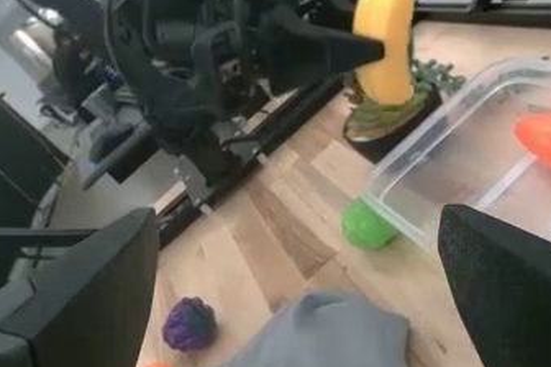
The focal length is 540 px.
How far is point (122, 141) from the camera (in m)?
1.118
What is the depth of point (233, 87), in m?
0.352
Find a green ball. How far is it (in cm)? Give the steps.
Pixel: (369, 231)
Edges: (345, 208), (382, 245)
Size in the image = √((382 - 345)² + (245 - 208)²) = 52 px
True size ≈ 4.4 cm
Depth = focal length × true size / size in the image = 540 × 4.4 / 52 = 45.7 cm
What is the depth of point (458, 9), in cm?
69.3
